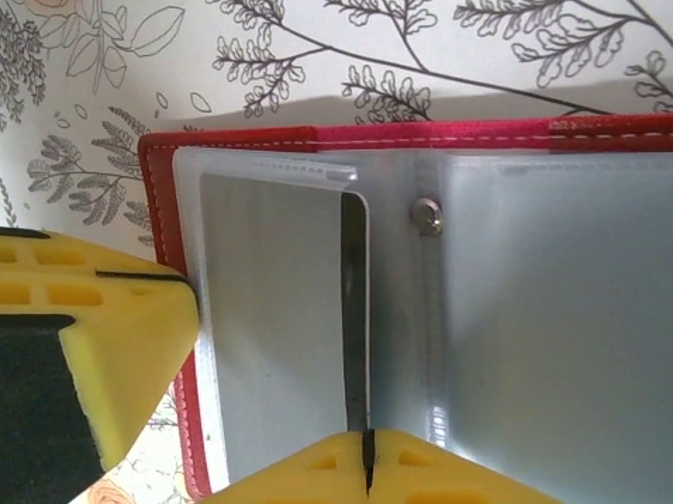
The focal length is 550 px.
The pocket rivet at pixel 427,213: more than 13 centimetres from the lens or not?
nope
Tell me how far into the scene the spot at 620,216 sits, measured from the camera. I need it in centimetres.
That's 7.9 centimetres.
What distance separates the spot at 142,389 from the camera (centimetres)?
11.7 centimetres or so.
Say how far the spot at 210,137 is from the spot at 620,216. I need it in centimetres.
Roughly 8.7 centimetres.
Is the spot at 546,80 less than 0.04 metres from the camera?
nope
